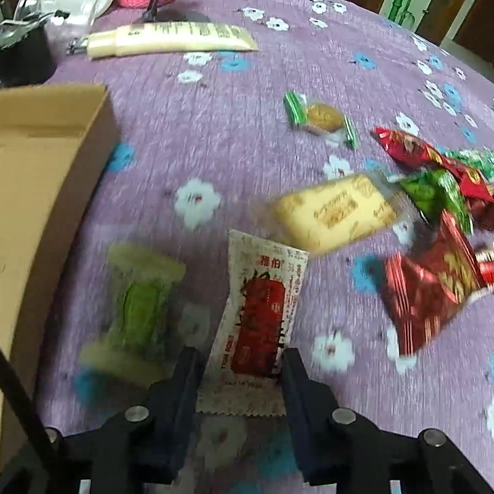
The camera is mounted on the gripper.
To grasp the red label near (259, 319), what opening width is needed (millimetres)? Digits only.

16

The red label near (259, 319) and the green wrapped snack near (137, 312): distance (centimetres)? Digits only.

4.7

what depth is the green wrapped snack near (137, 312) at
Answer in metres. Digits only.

0.112

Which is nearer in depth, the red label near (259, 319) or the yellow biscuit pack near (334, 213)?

red label

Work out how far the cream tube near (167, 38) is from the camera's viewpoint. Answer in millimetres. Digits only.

184

